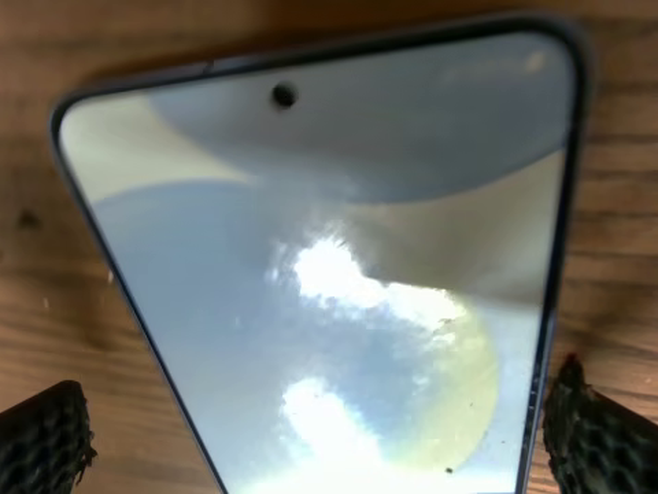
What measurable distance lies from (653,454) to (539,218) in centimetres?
3.7

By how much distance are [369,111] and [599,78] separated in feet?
0.105

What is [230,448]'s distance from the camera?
106 millimetres

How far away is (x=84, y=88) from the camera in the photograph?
0.067m

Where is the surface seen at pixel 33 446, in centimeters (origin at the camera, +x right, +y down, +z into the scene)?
(-5.3, 3.6, 7.6)

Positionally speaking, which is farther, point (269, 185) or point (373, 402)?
point (373, 402)

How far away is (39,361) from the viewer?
4.14 inches

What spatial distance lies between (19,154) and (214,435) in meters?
0.074

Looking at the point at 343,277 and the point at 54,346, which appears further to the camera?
the point at 54,346

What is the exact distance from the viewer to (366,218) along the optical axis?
0.225ft

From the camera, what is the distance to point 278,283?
0.248ft

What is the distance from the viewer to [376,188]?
0.066 metres

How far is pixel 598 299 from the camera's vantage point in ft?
0.273

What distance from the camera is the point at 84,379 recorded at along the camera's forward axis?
0.352ft

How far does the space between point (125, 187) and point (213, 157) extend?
16 mm

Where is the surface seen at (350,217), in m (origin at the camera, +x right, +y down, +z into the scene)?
(0.003, -0.005, 0.069)

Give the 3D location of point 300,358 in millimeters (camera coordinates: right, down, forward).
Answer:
(-5, 21, 85)

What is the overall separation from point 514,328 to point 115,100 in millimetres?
75

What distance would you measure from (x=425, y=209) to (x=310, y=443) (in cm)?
6.1

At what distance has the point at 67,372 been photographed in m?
0.107

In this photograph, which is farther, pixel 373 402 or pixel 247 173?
pixel 373 402
